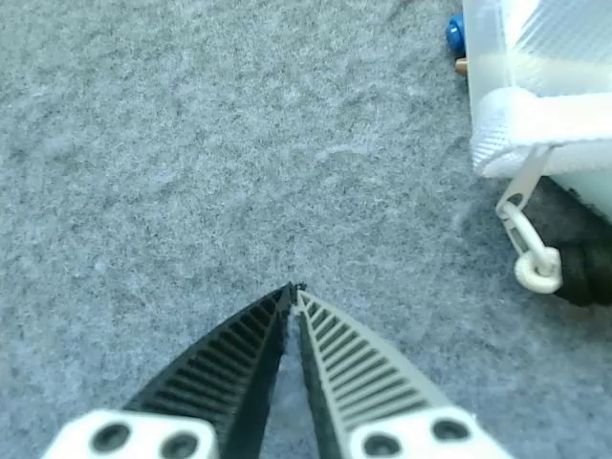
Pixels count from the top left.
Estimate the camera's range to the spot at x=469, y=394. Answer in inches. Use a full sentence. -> From where the picture was taken, the spot at x=469, y=394 is about 5.0 in away.
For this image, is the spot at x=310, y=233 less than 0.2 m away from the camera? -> yes
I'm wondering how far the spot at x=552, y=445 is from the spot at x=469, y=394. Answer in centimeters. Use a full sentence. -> The real-world distance between the spot at x=469, y=394 and the spot at x=552, y=445 is approximately 2.5 cm.
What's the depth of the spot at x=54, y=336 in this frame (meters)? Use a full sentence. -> The spot at x=54, y=336 sits 0.161 m from the camera.
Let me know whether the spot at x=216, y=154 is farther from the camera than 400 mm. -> no
